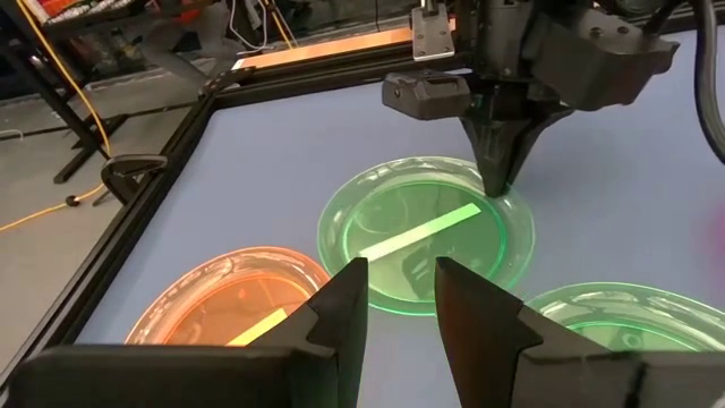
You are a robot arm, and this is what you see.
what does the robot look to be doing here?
It seems to be handling or sorting coloured plastic plates on a table.
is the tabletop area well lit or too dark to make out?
well lit
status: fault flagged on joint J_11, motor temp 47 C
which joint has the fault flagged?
J_11
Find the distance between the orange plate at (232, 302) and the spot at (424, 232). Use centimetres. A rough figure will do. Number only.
15
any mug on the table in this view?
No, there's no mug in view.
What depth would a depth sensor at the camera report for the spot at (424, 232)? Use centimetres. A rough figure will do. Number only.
29
